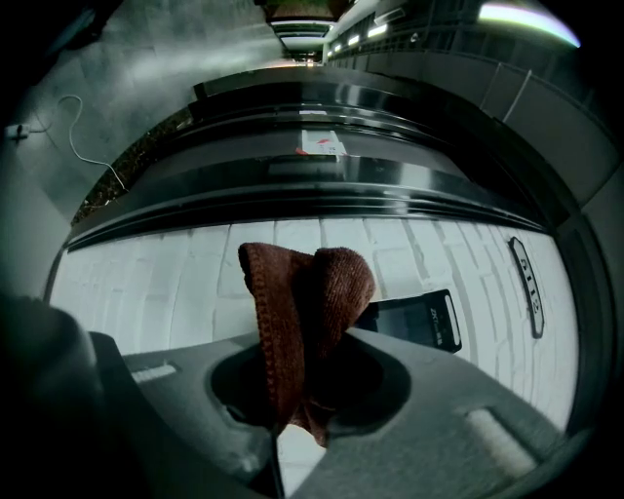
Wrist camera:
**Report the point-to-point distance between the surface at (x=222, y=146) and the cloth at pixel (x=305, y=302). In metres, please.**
roughly 1.096 m

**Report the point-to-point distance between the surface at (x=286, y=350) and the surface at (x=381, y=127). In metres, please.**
roughly 1.252 m

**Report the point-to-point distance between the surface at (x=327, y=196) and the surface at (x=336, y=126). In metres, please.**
roughly 0.997 m

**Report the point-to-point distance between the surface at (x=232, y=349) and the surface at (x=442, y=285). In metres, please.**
roughly 0.236 m

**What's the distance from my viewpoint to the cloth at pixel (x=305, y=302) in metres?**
About 0.086 m from the camera.

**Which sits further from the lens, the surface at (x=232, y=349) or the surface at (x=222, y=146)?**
The surface at (x=222, y=146) is further.

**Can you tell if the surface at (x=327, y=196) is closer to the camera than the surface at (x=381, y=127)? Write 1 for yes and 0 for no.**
1

